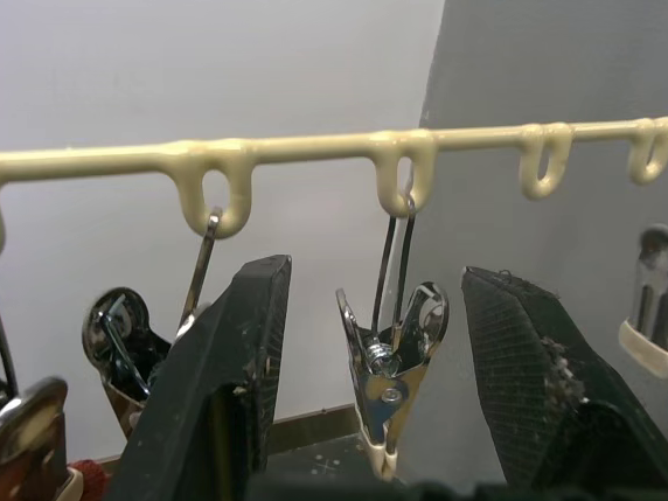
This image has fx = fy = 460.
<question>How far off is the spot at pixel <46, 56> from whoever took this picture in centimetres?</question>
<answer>I'd say 61.3 centimetres.</answer>
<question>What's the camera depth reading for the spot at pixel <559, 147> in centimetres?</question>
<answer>I'd say 14.7 centimetres.</answer>
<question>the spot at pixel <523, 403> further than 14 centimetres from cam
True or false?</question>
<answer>false</answer>
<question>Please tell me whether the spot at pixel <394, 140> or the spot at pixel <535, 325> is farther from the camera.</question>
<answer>The farther one is the spot at pixel <394, 140>.</answer>
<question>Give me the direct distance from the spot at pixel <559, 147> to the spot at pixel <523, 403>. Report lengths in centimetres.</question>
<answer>Best guess: 10.4 centimetres.</answer>
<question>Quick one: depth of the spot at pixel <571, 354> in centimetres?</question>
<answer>Roughly 6.9 centimetres.</answer>
